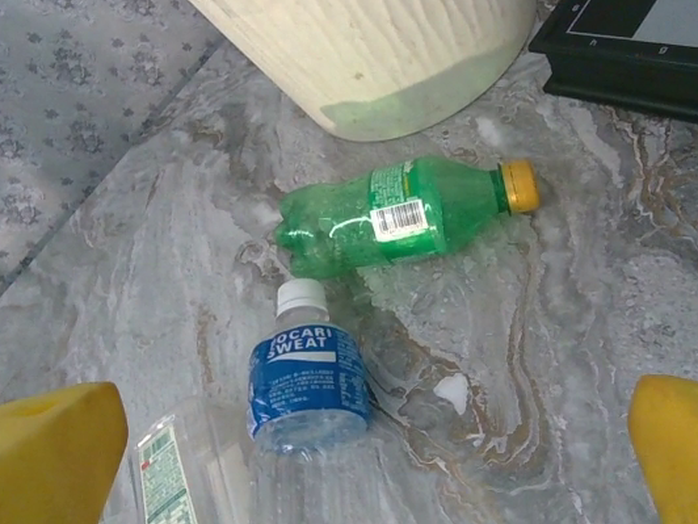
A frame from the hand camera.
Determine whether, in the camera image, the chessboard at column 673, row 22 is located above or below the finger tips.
above
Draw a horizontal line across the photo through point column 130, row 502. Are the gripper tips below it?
no
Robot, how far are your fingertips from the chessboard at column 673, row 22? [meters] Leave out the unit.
0.287
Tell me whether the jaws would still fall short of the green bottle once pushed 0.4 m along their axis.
no
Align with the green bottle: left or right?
right
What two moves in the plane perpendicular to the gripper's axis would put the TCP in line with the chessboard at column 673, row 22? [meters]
0.166 to the right; 0.046 up
